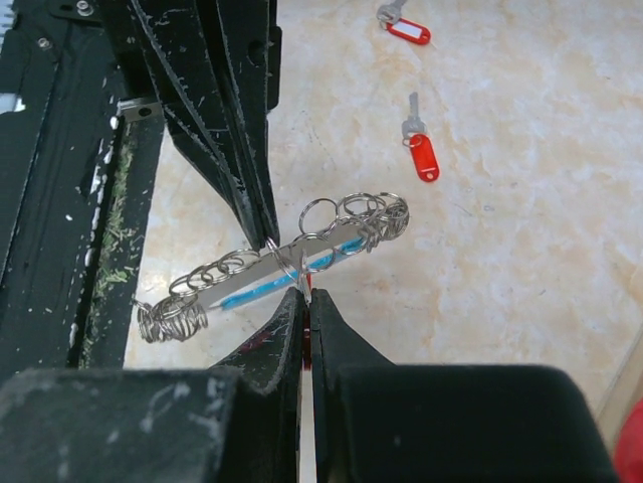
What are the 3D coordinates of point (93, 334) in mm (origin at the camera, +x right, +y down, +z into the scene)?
(-192, 76, 329)

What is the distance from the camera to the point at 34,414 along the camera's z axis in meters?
0.032

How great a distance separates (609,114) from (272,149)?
1.166ft

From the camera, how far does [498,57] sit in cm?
41.4

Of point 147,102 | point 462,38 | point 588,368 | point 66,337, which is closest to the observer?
point 147,102

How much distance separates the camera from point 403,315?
342 millimetres

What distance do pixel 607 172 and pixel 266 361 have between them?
1.460 feet

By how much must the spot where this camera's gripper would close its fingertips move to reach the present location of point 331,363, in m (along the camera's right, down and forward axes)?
(0.006, 0.004, -0.070)

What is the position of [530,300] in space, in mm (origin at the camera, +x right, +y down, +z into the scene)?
(191, 51, 356)

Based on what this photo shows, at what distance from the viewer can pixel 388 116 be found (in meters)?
0.385

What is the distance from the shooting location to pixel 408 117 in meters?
0.387

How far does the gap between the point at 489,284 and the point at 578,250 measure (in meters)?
0.099

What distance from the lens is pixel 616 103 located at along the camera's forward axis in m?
0.415

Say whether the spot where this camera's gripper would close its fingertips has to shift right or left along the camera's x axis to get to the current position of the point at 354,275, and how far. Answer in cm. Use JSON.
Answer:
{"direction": "right", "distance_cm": 3.2}

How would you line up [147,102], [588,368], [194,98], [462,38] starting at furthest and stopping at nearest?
1. [462,38]
2. [588,368]
3. [147,102]
4. [194,98]

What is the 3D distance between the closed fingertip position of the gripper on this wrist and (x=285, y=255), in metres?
0.039

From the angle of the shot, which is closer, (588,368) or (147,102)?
(147,102)

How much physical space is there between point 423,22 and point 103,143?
13.50 inches

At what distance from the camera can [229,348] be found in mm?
323

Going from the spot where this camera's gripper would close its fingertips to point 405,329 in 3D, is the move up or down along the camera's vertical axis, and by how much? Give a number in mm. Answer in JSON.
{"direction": "down", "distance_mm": 53}

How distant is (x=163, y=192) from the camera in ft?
1.140

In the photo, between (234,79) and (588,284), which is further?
(588,284)

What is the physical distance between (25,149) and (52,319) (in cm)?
15.0

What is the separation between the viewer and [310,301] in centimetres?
13.1

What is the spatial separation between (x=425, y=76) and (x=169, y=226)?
291mm

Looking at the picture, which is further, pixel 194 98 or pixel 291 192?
pixel 291 192

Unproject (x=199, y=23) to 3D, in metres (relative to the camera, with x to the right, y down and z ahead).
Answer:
(-0.042, -0.077, 0.136)
